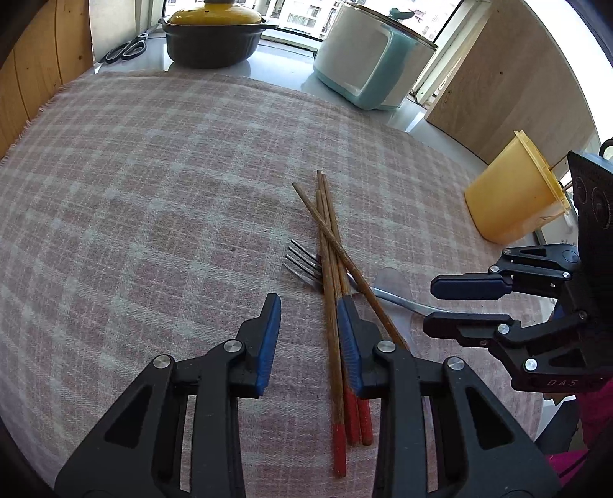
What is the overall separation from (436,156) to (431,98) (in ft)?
0.842

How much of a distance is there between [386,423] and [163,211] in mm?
177

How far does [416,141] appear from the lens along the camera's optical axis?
31.6 cm

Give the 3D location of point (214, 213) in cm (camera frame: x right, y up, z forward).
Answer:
(-6.8, 2.0, 16.2)

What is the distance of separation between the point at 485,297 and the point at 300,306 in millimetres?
129

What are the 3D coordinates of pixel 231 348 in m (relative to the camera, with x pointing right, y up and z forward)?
(-0.027, -0.038, 0.074)

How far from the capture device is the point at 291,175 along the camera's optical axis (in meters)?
0.200

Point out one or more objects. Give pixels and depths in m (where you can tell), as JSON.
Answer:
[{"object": "metal fork", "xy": [306, 264], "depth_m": 0.167}, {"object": "yellow lid", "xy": [216, 15]}, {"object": "yellow utensil holder", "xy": [513, 199]}]

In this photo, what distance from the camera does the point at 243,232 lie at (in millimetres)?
163

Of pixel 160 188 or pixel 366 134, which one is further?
pixel 366 134

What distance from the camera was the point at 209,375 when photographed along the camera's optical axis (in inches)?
2.37

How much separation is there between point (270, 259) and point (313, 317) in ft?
0.161

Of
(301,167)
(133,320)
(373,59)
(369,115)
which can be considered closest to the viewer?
(133,320)

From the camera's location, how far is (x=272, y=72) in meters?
0.293

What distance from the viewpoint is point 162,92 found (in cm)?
20.3

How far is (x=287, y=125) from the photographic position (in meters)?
0.232

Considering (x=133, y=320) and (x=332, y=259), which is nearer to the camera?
(x=133, y=320)

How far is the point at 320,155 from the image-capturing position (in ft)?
0.739
